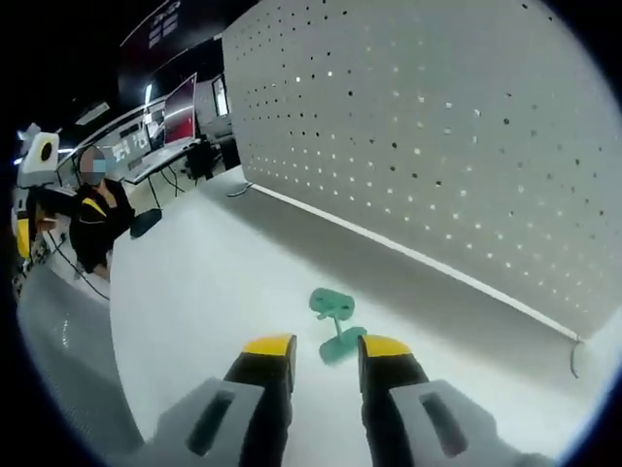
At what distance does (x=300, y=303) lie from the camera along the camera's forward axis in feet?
0.66

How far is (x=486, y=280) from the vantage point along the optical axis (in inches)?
6.86

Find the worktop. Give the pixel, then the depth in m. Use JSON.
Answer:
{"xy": [204, 282], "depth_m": 0.225}

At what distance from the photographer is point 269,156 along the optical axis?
12.82 inches

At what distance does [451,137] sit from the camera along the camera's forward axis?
13.6 centimetres

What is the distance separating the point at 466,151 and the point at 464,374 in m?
0.20

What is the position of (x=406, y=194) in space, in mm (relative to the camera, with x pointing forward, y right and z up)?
(200, 87, 47)

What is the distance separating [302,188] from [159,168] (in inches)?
19.70

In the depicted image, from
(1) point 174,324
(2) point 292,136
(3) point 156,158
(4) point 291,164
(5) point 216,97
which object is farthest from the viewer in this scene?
(5) point 216,97

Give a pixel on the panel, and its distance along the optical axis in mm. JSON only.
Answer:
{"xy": [437, 126], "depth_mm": 139}

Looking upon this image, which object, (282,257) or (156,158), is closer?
(282,257)

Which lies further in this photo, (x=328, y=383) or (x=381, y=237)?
(x=381, y=237)

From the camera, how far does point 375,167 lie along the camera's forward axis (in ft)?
0.69

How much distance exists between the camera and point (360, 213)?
26.2 cm

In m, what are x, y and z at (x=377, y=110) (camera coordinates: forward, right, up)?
(0.168, 0.052, 0.126)

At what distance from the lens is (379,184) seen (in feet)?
0.71

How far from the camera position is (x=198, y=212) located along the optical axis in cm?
37.0

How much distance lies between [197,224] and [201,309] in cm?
20.2

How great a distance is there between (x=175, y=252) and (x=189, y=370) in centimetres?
20.8
